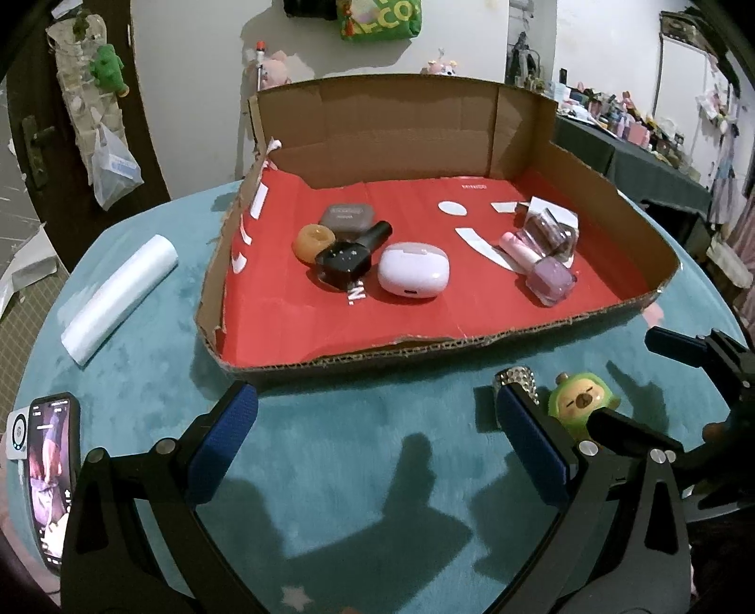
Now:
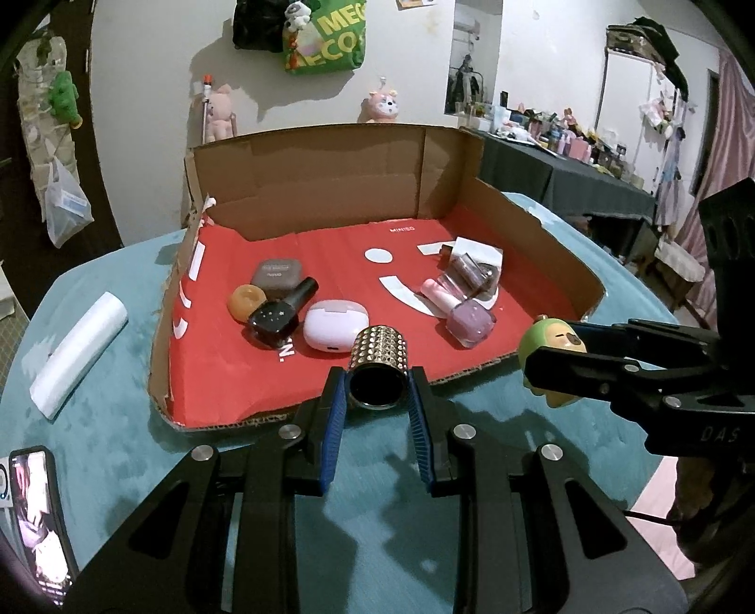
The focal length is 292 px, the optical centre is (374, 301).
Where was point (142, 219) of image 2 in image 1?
[194, 183]
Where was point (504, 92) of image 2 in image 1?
[563, 70]
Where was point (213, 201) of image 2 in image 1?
[278, 143]
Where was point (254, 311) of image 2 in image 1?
[322, 250]
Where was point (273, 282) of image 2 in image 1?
[343, 224]
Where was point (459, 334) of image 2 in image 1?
[540, 291]
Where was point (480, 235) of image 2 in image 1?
[554, 199]
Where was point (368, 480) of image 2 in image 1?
[442, 441]
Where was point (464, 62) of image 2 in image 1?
[519, 39]
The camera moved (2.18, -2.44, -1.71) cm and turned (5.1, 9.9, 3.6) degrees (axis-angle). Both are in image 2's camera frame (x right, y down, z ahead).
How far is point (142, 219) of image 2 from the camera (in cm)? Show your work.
In image 1: (194, 183)
Lens distortion: too large to triangulate
Estimated depth ≈ 109.8 cm
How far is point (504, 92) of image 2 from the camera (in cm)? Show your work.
In image 1: (563, 70)
Lens distortion: too large to triangulate
Estimated depth ≈ 118.4 cm
